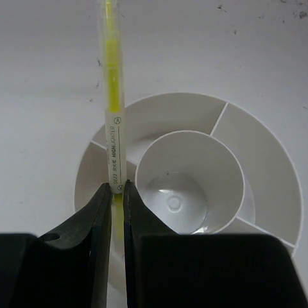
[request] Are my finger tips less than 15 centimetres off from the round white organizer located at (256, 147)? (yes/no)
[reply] yes
